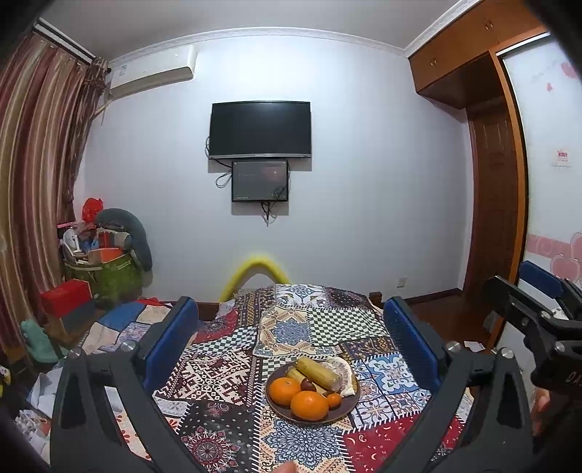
how much deeper in the frame is the spot at 339,233 than the spot at 322,318
Answer in meters. Number only. -> 0.95
Camera-to-spot at 291,241 range? Answer in meters. Number only. -> 1.66
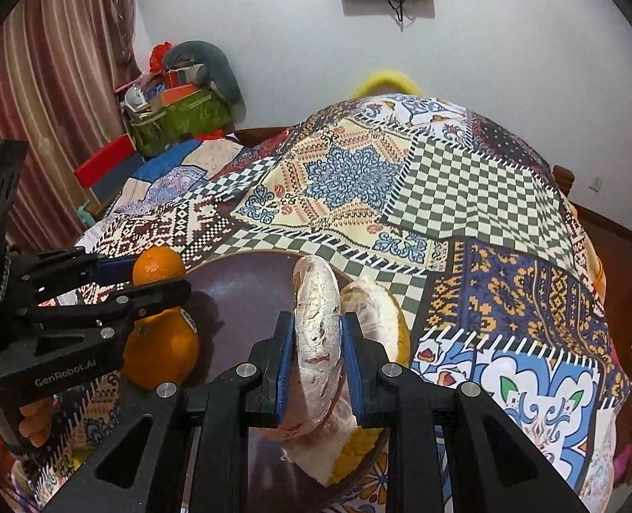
how much deeper in the frame is the spot at 142,184 than the spot at 280,399
Answer in meters. Number only. -> 0.68
Camera-to-spot at 393,169 range? Answer in meters. Number only. -> 0.33
